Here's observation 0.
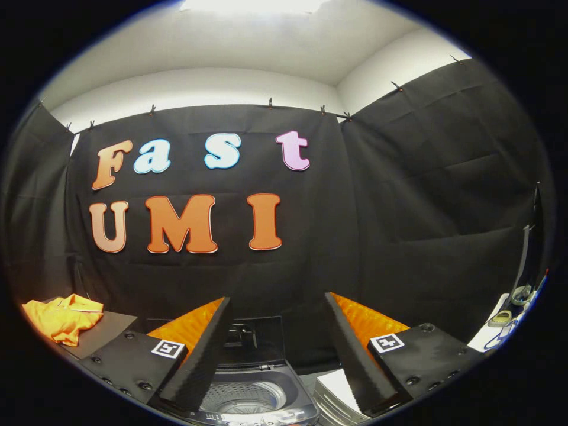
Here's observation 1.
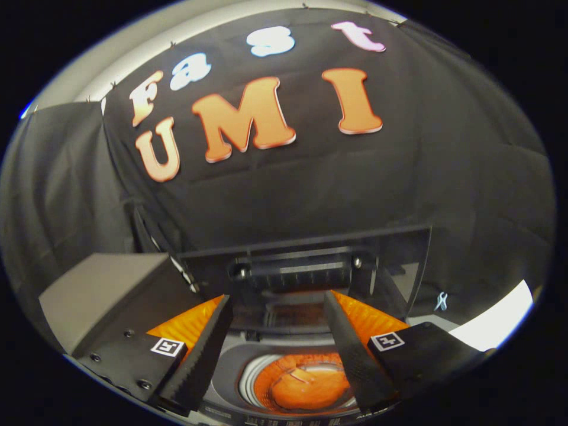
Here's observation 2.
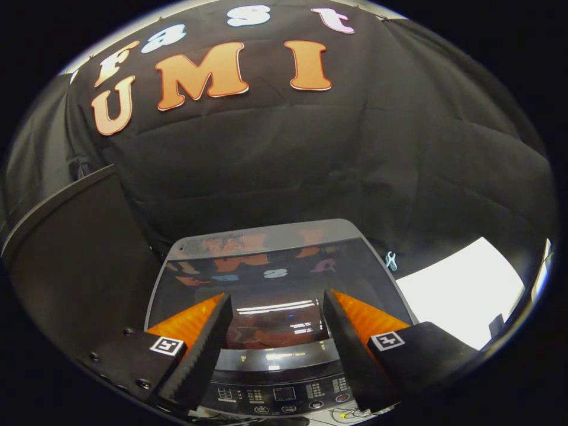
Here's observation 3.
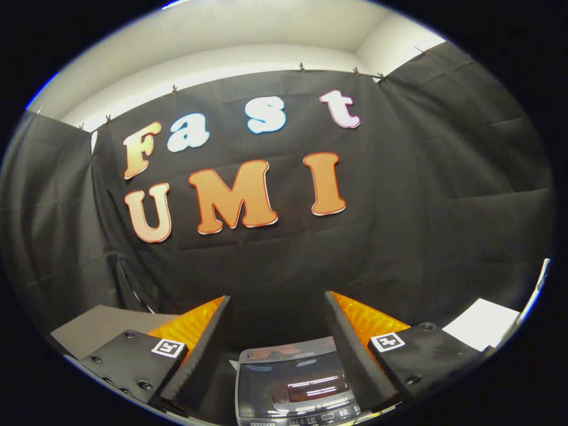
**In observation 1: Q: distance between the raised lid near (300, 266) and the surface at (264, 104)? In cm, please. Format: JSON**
{"result_cm": 67.9}

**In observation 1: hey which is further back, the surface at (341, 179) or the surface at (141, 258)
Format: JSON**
{"result": "surface at (341, 179)"}

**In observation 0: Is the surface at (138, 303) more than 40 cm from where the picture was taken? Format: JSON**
{"result": true}

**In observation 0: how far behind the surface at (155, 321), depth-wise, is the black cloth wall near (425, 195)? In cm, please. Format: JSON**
{"result_cm": 44.3}

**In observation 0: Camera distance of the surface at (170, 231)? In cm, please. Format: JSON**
{"result_cm": 85.0}

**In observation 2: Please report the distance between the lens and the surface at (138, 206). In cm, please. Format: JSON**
{"result_cm": 82.2}

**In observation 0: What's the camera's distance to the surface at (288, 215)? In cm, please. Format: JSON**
{"result_cm": 106.0}

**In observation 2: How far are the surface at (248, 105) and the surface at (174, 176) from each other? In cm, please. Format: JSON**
{"result_cm": 47.2}

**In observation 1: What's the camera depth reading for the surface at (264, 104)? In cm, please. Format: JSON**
{"result_cm": 61.8}

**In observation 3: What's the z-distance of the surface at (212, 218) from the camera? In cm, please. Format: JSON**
{"result_cm": 82.5}

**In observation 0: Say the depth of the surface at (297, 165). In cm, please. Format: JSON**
{"result_cm": 113.3}

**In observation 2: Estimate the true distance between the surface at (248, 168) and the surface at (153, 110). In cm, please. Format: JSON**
{"result_cm": 54.3}

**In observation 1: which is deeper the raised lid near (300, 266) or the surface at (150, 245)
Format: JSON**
{"result": "surface at (150, 245)"}

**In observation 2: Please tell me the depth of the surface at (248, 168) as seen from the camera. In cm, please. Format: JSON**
{"result_cm": 77.0}

